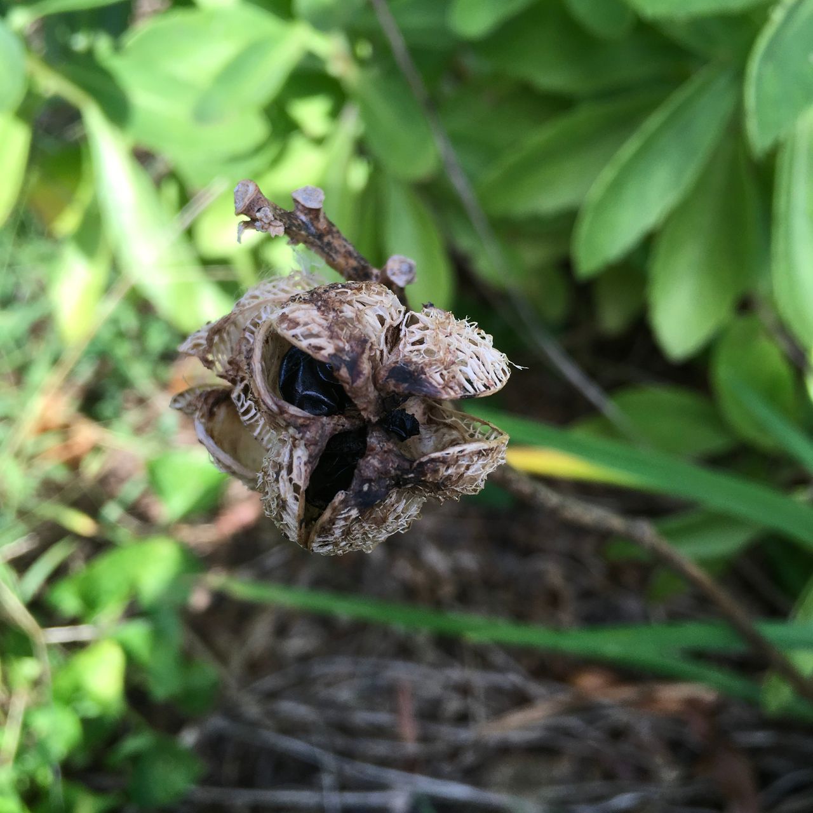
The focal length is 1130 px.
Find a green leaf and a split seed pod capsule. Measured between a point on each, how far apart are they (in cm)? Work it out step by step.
Green leaf: pixel (147, 234), depth ≈ 26.1 cm
Split seed pod capsule: pixel (345, 407), depth ≈ 12.2 cm
Difference in the image plane ≈ 6.7 cm
Depth difference = 26.1 − 12.2 = 13.9 cm
Distance = √(difference in the image plane² + depth difference²) = √(6.7² + 13.9²) = 15.4 cm
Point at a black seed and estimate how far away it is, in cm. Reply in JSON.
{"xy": [336, 467], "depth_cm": 12.3}
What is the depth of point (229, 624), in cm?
30.4
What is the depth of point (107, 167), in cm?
25.2
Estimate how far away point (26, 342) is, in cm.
33.3
